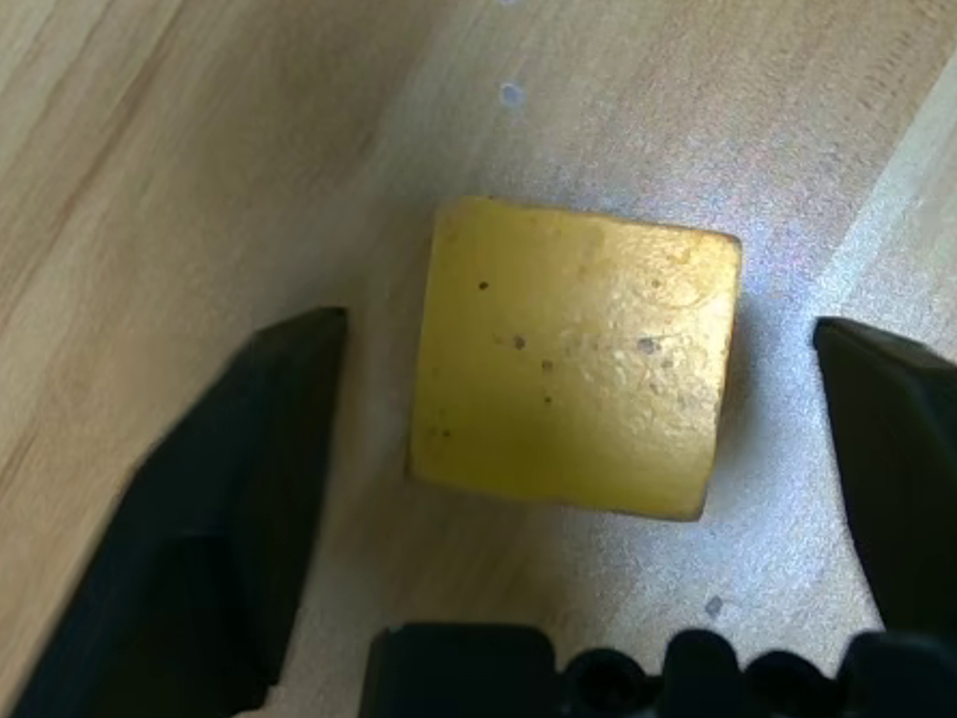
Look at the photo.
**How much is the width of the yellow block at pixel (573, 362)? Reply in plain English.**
That'd be about 38 mm.

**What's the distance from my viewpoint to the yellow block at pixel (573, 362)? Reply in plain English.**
That's 104 mm.

